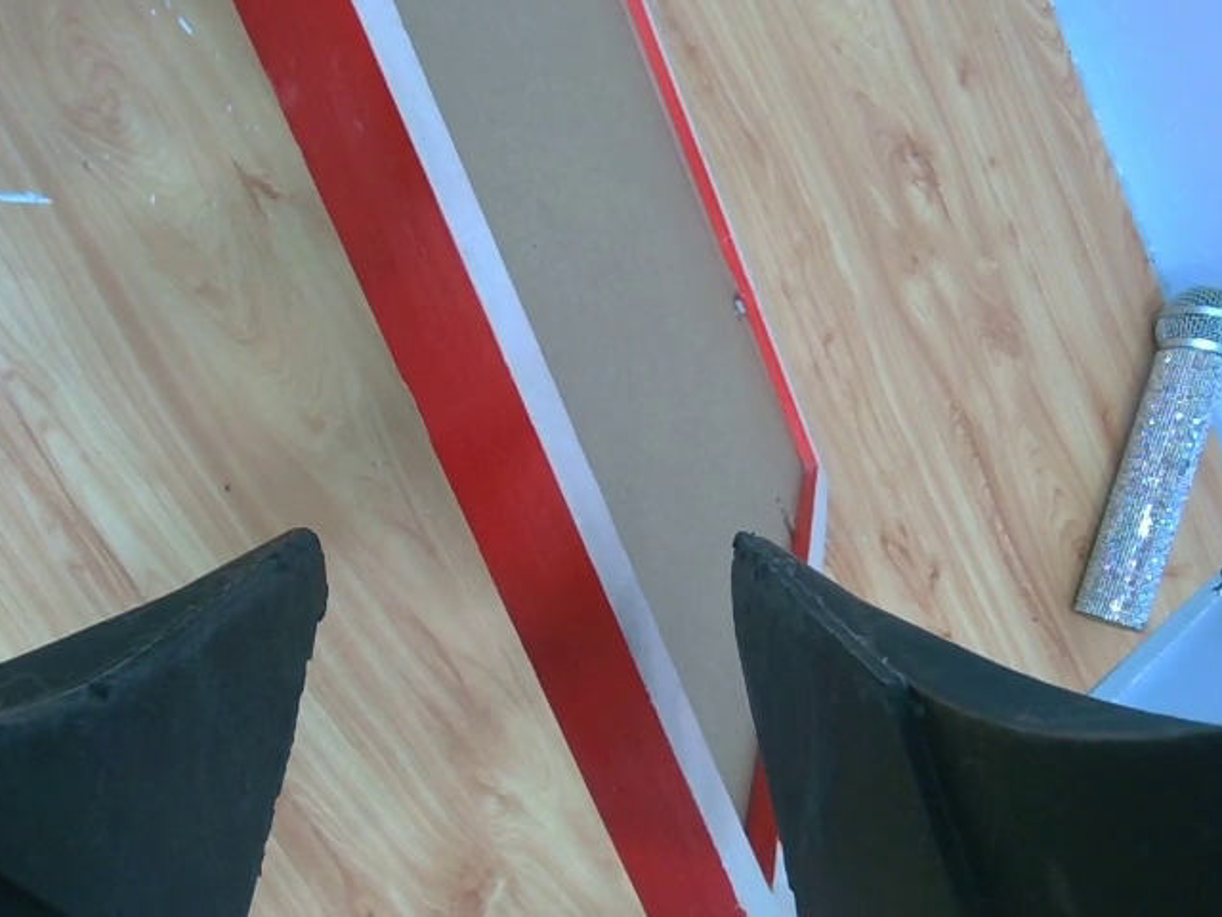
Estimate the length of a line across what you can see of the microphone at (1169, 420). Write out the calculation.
Real size ≈ 22.6 cm
Edge pixels: (1099, 617), (1217, 288)
Size in the image = √((1217 − 1099)² + (617 − 288)²) = 350 px
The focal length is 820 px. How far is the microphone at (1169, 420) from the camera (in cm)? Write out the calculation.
Depth = focal length × real size / size in the image = 820 × 22.6 / 350 = 52.9 cm
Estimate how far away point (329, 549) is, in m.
0.38
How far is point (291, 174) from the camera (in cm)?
37.5
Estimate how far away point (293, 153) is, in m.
0.38
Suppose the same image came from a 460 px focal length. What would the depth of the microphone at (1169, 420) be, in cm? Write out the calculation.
Depth = focal length × real size / size in the image = 460 × 22.6 / 350 = 29.7 cm
